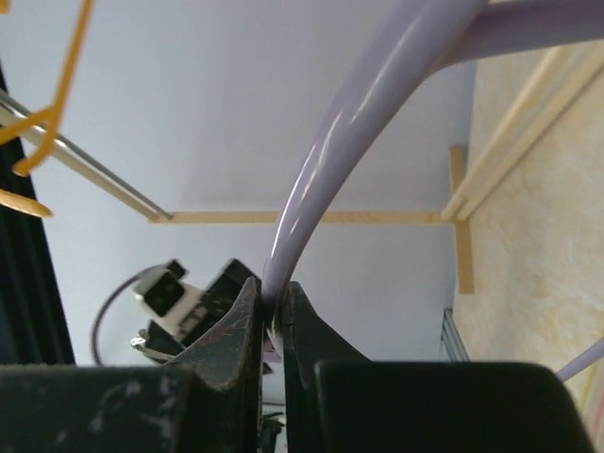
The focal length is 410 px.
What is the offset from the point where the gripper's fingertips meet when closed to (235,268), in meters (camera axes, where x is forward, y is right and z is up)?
(0.292, -0.064, -0.024)

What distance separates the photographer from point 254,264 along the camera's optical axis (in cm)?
89.9

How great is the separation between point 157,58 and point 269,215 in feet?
1.217

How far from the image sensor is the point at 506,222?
1.805 feet

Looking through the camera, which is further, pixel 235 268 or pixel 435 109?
pixel 435 109

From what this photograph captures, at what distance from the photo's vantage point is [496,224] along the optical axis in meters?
0.587

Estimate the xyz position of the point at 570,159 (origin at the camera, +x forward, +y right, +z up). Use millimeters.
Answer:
(392, 255, 63)

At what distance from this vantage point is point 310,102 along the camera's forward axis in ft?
2.534

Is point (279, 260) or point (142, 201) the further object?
point (142, 201)

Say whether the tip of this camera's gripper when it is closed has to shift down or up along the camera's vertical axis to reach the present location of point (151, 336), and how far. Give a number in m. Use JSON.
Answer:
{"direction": "down", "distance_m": 0.099}

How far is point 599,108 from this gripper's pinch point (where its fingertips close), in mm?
346

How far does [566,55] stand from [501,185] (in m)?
0.265

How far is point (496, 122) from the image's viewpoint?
1.913 ft

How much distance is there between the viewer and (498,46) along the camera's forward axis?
0.065 meters

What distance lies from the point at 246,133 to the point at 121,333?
61.3cm

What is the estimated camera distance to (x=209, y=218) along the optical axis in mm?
811

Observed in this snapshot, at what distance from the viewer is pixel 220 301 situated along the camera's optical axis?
435mm

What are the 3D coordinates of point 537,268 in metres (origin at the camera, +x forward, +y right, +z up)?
(0.459, 0.262, -0.047)

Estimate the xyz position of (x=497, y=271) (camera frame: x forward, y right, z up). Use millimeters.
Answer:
(581, 276, -63)

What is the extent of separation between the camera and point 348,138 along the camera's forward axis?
7.7 cm

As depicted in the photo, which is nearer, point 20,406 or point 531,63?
point 20,406

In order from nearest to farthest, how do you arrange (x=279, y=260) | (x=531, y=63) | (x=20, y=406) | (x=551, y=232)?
(x=20, y=406)
(x=279, y=260)
(x=551, y=232)
(x=531, y=63)

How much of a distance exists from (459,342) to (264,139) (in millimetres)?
541

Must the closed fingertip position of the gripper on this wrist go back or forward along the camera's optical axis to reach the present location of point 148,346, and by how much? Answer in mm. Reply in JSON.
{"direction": "forward", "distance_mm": 287}

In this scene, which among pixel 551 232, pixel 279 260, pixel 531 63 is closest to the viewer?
pixel 279 260

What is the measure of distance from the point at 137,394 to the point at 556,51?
386 millimetres

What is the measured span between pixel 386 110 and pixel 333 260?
2.657 feet
